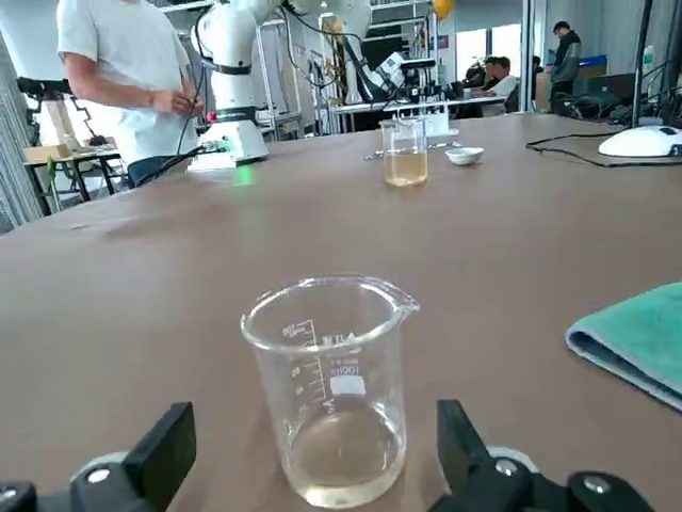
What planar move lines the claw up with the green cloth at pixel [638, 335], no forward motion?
right: 16.2 cm, up: 0.8 cm

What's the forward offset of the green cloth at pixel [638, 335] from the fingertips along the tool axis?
5.9 cm

